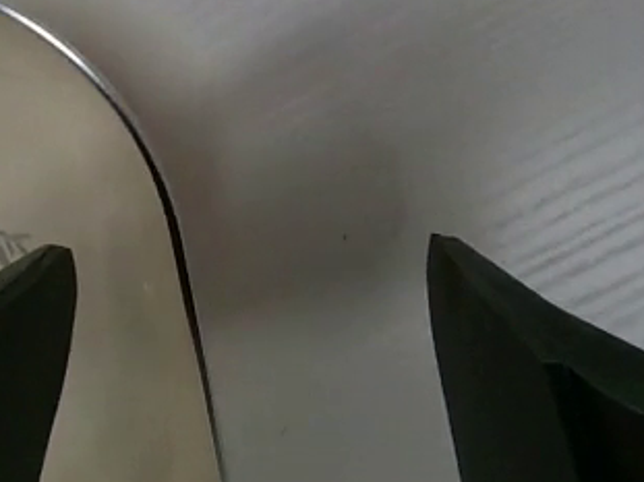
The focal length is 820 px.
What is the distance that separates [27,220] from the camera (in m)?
0.17

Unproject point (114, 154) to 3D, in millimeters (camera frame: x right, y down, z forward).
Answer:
(-42, -18, 164)

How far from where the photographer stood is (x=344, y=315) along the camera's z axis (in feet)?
0.58

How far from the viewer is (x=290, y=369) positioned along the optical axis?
0.597 ft

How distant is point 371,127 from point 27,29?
7.0 centimetres

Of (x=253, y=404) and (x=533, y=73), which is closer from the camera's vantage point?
(x=533, y=73)

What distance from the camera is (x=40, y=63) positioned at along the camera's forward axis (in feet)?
0.52

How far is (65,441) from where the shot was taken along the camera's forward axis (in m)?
0.19

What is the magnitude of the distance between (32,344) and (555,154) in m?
0.10

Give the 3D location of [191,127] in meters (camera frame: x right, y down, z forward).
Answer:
(-0.026, -0.023, 0.162)

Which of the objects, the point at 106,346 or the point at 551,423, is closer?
the point at 551,423

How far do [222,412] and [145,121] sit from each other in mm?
68

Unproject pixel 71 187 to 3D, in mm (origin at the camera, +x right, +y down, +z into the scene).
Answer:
(-52, -11, 167)

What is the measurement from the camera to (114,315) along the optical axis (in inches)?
7.00

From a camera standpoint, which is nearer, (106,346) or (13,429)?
(13,429)

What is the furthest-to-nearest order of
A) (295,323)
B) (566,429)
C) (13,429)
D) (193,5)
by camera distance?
(295,323)
(193,5)
(13,429)
(566,429)

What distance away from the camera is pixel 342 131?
161 millimetres

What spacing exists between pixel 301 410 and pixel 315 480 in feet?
0.06

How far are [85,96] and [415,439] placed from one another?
4.05 inches

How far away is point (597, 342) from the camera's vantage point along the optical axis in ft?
0.32

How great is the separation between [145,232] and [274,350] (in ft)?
0.12

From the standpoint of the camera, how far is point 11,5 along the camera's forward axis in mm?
153

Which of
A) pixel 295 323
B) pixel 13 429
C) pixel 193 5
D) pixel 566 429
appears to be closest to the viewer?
pixel 566 429
